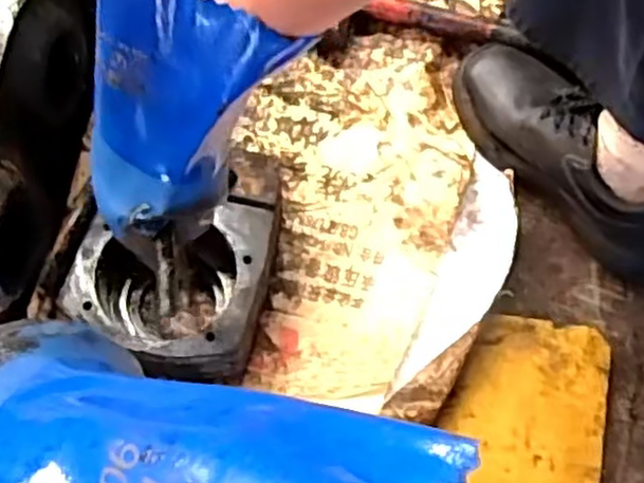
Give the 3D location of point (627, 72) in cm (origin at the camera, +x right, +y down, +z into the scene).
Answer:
(22.5, -12.4, 57.9)

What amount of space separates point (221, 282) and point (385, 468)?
0.551 meters

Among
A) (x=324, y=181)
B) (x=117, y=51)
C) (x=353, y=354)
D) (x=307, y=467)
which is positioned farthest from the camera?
(x=324, y=181)

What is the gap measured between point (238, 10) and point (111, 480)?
9.80 inches

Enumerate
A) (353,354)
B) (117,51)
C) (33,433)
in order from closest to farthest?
(33,433)
(117,51)
(353,354)

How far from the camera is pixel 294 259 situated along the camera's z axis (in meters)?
0.711

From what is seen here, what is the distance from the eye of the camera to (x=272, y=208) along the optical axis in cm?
65.4

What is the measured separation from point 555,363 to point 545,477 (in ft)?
0.329

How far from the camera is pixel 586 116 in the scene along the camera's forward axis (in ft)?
2.176

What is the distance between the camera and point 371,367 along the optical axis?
65.8 cm

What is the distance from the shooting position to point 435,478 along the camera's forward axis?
0.486ft

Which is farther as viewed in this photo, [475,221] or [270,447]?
[475,221]

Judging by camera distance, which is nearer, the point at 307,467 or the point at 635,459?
the point at 307,467

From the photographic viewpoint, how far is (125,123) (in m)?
0.402

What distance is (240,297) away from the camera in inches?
24.50

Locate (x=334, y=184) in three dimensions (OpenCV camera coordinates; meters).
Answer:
(0.012, -0.054, 0.732)

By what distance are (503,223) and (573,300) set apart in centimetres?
9.7

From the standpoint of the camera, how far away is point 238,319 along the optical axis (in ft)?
2.013

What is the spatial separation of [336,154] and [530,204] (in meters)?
0.195

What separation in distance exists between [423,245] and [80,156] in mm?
331

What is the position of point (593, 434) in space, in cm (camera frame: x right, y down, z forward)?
(23.8, 17.0, 67.1)

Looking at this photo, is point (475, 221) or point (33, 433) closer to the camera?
point (33, 433)

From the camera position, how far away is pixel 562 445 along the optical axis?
26.37 inches
